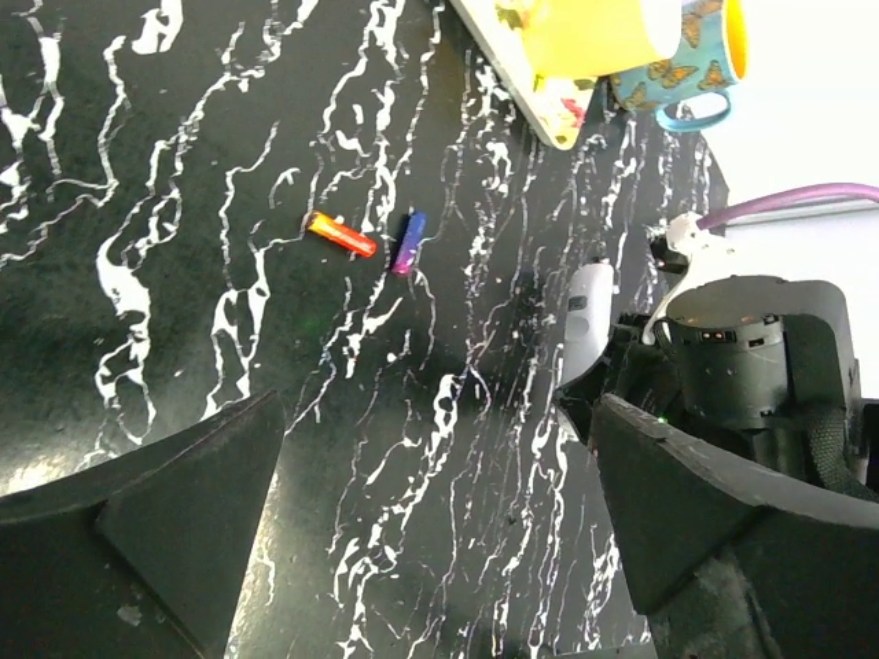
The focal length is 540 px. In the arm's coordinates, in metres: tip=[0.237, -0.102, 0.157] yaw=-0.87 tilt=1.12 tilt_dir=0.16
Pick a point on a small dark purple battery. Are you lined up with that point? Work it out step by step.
Small dark purple battery: pixel (416, 225)
Spot straight below the gripper: (203, 375)
Offset right in the image: about 0.133 m
Offset up in the image: about 0.092 m
Image right, in the arm's axes = (cos(yaw), sin(yaw)) = (cos(-0.87), sin(-0.87)) = (0.645, -0.764)
Image up, in the arm's axes = (-sin(yaw), cos(yaw)) = (0.764, 0.645)
Move = offset right * image right + offset up * image up = 0.133 * (0.645, -0.764) + 0.092 * (0.764, 0.645) = (0.156, -0.042) m
Goal = tip + move = (0.237, -0.102) + (0.156, -0.042) = (0.393, -0.144) m
Distance to move = sqrt(0.156^2 + (-0.042)^2) = 0.162 m
Lined up (within 0.02 m)? 0.162 >= 0.02, so no
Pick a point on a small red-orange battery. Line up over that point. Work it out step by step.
Small red-orange battery: pixel (322, 223)
Spot straight below the gripper: (203, 375)
Offset right in the image: about 0.059 m
Offset up in the image: about 0.081 m
Image right, in the arm's axes = (cos(yaw), sin(yaw)) = (cos(-0.87), sin(-0.87)) = (0.645, -0.764)
Image up, in the arm's axes = (-sin(yaw), cos(yaw)) = (0.764, 0.645)
Move = offset right * image right + offset up * image up = 0.059 * (0.645, -0.764) + 0.081 * (0.764, 0.645) = (0.100, 0.007) m
Goal = tip + move = (0.237, -0.102) + (0.100, 0.007) = (0.337, -0.095) m
Distance to move = sqrt(0.100^2 + 0.007^2) = 0.100 m
Lined up before the move (within 0.02 m)? 0.100 >= 0.02, so no
